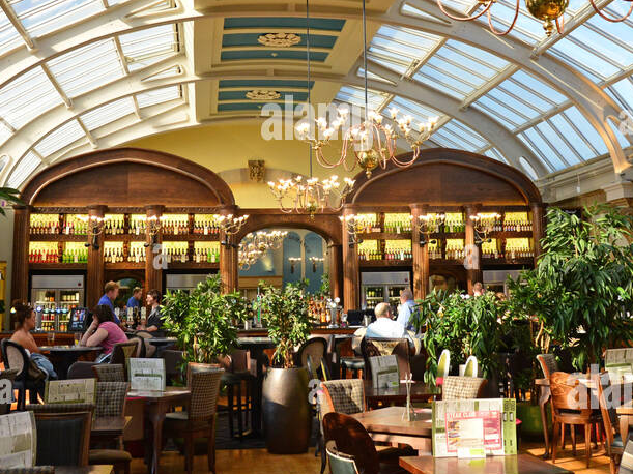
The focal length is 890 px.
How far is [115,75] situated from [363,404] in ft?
38.5

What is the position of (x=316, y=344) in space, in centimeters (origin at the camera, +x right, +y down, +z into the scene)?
(0, 111, 940)

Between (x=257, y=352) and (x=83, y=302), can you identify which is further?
(x=83, y=302)

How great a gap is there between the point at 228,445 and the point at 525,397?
3.14 metres

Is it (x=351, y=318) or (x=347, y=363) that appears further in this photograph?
(x=351, y=318)

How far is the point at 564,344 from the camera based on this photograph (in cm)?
899

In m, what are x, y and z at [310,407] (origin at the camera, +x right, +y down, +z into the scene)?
(-0.06, 1.72, 9.19)

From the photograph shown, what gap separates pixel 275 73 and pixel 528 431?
32.9ft

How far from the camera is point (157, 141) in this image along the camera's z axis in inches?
821

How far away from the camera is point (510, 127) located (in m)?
18.9

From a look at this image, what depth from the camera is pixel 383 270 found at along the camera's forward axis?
1812 cm

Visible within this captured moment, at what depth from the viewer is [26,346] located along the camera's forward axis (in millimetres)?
8548

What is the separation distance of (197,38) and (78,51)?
2048 millimetres

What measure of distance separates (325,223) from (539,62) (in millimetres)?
5519

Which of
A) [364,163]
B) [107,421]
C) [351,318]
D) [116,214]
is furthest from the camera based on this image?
[116,214]

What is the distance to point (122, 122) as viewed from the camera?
20.0 metres

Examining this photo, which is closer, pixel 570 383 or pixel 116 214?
pixel 570 383

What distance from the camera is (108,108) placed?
18756 millimetres

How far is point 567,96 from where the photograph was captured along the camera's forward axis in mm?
15318

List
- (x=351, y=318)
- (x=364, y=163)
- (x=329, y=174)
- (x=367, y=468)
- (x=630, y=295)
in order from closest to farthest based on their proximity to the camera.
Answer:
(x=367, y=468)
(x=630, y=295)
(x=364, y=163)
(x=351, y=318)
(x=329, y=174)

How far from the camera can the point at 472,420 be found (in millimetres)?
4601

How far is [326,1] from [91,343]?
6.69 m

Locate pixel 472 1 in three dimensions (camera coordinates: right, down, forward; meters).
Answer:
(2.35, -3.54, 13.08)
